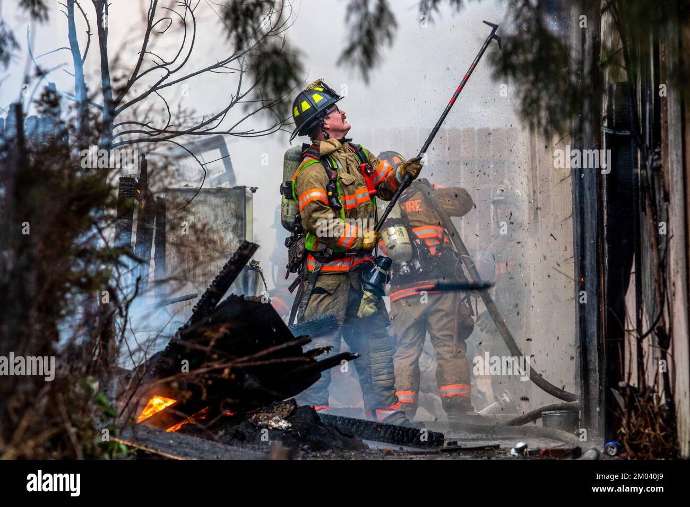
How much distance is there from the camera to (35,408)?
7.41 ft

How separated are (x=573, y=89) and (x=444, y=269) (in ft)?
6.99

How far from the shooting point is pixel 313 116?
5.23 metres

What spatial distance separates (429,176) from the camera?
9227 mm

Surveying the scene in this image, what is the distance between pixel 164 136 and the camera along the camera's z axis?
18.3 feet

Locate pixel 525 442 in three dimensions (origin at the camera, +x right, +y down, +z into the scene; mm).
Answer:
(1260, 1319, 4766)

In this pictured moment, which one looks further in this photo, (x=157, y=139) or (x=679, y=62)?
(x=157, y=139)

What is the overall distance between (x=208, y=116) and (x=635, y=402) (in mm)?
3953

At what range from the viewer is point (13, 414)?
2193mm

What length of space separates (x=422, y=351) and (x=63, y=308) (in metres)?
4.40

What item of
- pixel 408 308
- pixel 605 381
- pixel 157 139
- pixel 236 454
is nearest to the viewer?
pixel 236 454

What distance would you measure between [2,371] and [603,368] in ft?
11.3

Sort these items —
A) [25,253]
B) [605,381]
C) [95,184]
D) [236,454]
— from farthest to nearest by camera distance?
[605,381] > [236,454] > [95,184] > [25,253]

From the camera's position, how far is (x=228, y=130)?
5660 millimetres

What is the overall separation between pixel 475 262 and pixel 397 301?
1.56 m

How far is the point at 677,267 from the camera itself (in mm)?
3303

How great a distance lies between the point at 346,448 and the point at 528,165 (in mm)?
4566

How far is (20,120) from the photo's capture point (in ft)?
8.29

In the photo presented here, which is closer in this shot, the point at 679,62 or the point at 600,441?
the point at 679,62

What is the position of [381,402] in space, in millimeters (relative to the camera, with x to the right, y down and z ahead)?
(274, 1109, 5059)

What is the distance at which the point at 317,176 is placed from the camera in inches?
195

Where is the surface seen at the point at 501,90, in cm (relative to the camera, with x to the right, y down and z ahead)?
(139, -145, 605)
